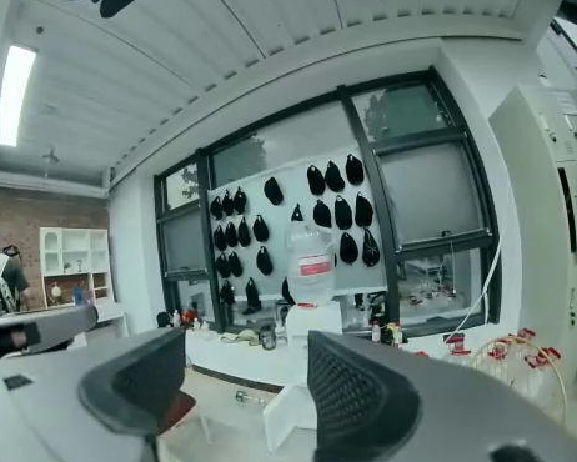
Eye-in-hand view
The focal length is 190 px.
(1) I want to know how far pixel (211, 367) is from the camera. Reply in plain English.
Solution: Pixel (211, 367) has a depth from the camera of 152.5 centimeters.
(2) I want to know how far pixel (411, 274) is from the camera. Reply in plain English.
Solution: Pixel (411, 274) has a depth from the camera of 143.4 centimeters.
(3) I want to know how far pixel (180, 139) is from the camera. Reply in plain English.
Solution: Pixel (180, 139) has a depth from the camera of 179.7 centimeters.
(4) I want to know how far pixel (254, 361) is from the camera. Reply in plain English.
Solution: Pixel (254, 361) has a depth from the camera of 140.2 centimeters.
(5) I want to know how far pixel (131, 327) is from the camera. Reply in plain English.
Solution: Pixel (131, 327) has a depth from the camera of 200.6 centimeters.
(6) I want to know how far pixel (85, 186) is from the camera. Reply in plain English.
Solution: Pixel (85, 186) has a depth from the camera of 171.2 centimeters.
